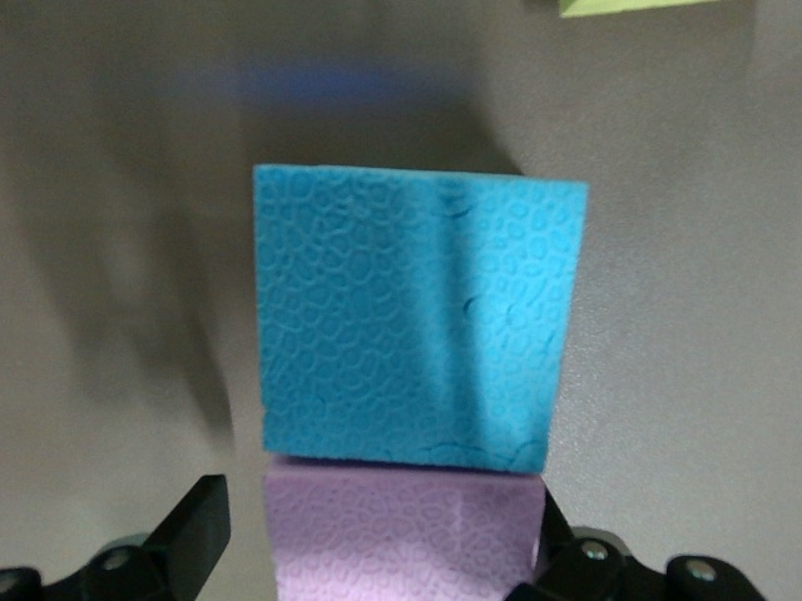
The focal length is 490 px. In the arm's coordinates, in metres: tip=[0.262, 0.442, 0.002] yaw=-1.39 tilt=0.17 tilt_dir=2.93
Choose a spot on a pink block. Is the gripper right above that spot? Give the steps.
Pink block: at (401, 539)
Spot straight below the gripper: (374, 463)
Offset right in the image ~ 0.013 m
Offset up in the image ~ 0.023 m, ignoring height (the point only appears below the landing spot because of the viewpoint)
Image right, in the arm's axes = (cos(yaw), sin(yaw)) = (cos(-1.39), sin(-1.39)) = (0.180, -0.984)
Image up, in the arm's axes = (-sin(yaw), cos(yaw)) = (0.984, 0.180)
Move = offset right * image right + offset up * image up = 0.013 * (0.180, -0.984) + 0.023 * (0.984, 0.180) = (0.025, -0.009) m
Target = tip + move = (0.262, 0.442) + (0.025, -0.009) = (0.287, 0.433) m
Distance to move = sqrt(0.025**2 + (-0.009)**2) = 0.027 m
Lined up (within 0.02 m)? 0.027 >= 0.02, so no
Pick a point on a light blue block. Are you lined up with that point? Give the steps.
Light blue block: at (420, 326)
Spot straight below the gripper: (374, 463)
Offset right in the image ~ 0.018 m
Offset up in the image ~ 0.072 m
Image right, in the arm's axes = (cos(yaw), sin(yaw)) = (cos(-1.39), sin(-1.39)) = (0.180, -0.984)
Image up, in the arm's axes = (-sin(yaw), cos(yaw)) = (0.984, 0.180)
Move = offset right * image right + offset up * image up = 0.018 * (0.180, -0.984) + 0.072 * (0.984, 0.180) = (0.074, -0.005) m
Target = tip + move = (0.262, 0.442) + (0.074, -0.005) = (0.336, 0.437) m
Distance to move = sqrt(0.074**2 + (-0.005)**2) = 0.074 m
Lined up (within 0.02 m)? 0.074 >= 0.02, so no
